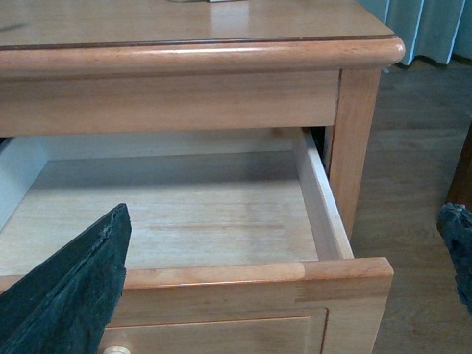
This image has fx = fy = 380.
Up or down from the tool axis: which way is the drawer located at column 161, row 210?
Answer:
Down.
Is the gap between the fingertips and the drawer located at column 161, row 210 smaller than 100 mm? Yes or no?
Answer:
No.
